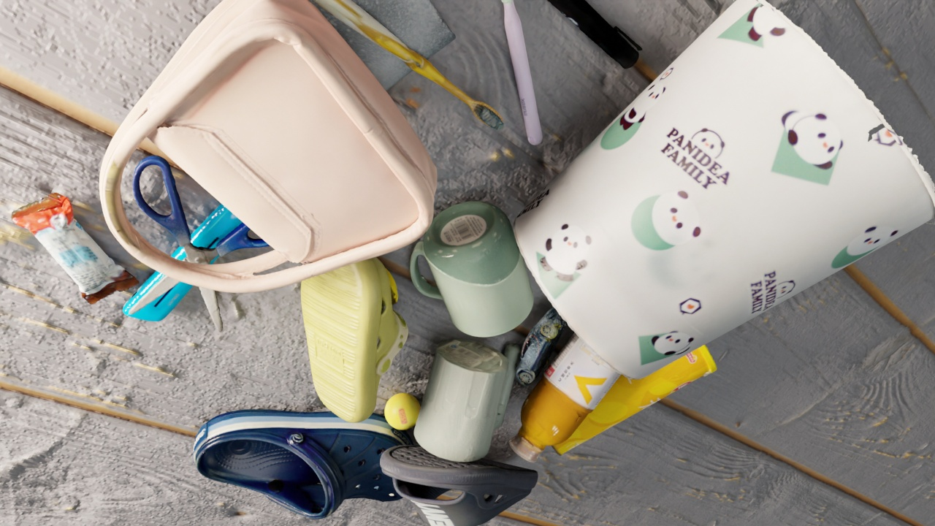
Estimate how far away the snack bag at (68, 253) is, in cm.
53.1
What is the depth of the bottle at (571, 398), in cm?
74.6
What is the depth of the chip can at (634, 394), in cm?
80.2
